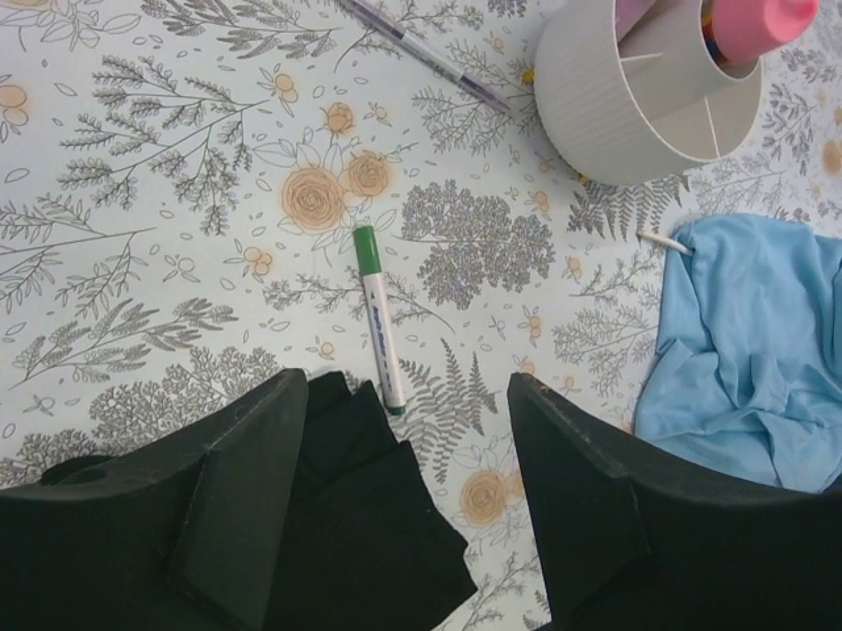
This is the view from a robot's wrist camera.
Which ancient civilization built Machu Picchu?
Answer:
The Inca
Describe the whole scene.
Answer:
A wrist camera looks down past two dark gripper fingers at a white marker with a green cap. Near it are a slim pen, a white holder with things in it, a crumpled light blue cloth and a black cloth. They are all on a patterned covering.
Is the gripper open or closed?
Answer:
It is open.
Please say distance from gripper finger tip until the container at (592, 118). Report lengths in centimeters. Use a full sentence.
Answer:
Distance from the claw tips to the container at (592, 118) is estimated at 26.8cm.
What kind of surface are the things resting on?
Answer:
They are on a white surface printed with flowers and leaves.
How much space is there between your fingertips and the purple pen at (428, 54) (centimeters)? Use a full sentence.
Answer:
The gap between the jaw tips and the purple pen at (428, 54) is about 27.9cm.
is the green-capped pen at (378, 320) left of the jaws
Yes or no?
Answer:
Yes.
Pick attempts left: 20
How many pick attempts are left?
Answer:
20 pick attempts
